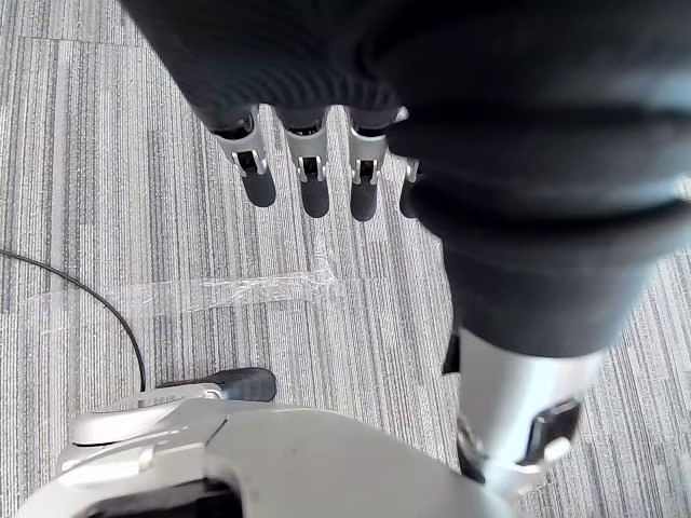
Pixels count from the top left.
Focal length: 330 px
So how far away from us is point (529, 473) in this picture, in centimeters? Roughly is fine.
7 centimeters
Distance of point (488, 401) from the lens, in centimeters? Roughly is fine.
6 centimeters
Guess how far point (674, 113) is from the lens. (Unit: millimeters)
37 millimeters
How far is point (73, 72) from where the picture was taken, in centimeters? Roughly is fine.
56 centimeters
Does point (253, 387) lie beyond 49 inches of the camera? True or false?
False
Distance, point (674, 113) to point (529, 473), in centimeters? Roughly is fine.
7 centimeters
